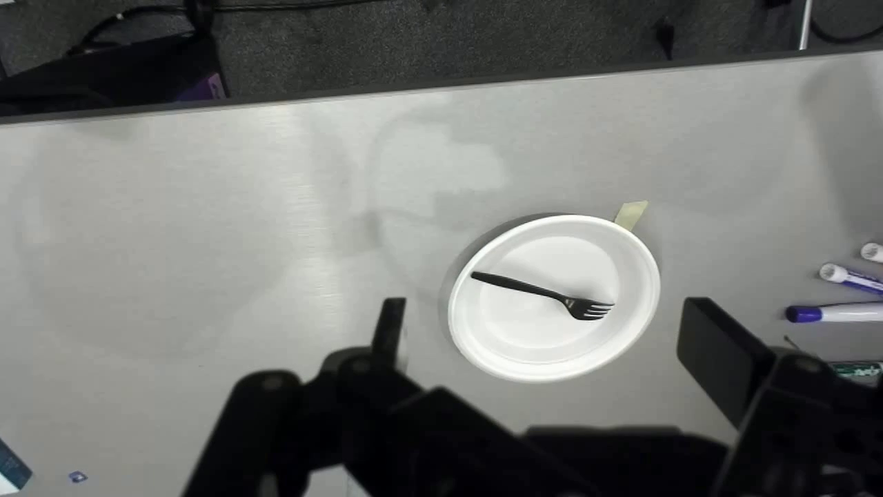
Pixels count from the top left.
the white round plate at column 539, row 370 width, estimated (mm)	222
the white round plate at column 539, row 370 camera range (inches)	23.4
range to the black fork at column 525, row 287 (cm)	52.8
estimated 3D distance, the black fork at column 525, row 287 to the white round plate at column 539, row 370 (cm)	12.5
